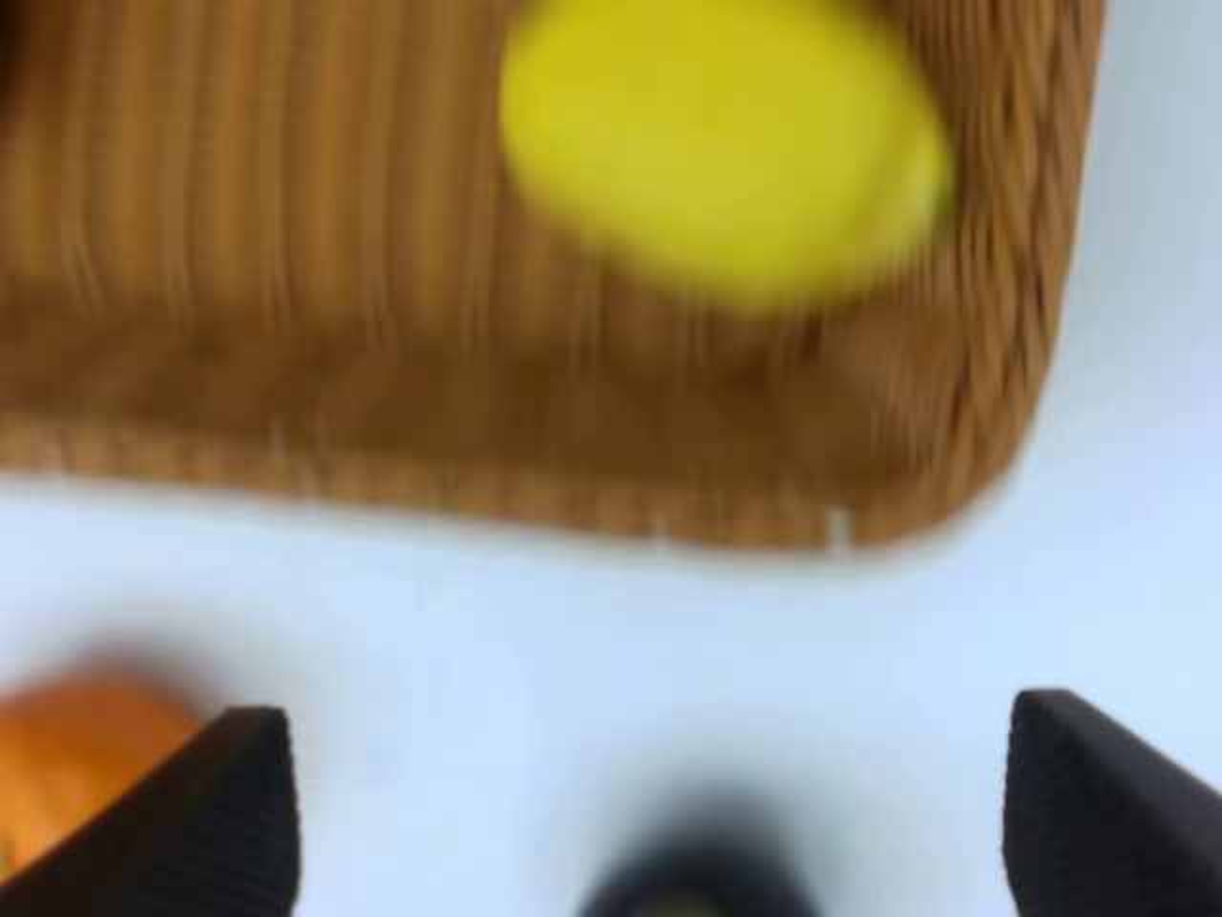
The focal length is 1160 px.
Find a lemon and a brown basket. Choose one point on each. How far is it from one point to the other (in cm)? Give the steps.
Lemon: at (749, 148), depth ~ 22.9 cm
Brown basket: at (281, 277), depth ~ 29.6 cm
Difference across the image ~ 11.2 cm
Depth difference = 29.6 - 22.9 = 6.7 cm
Straight-line distance = sqrt(difference across the image**2 + depth difference**2) = sqrt(11.2**2 + 6.7**2) = 13.1 cm
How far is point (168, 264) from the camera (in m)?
0.297
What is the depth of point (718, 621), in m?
0.311
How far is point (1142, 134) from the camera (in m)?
0.286
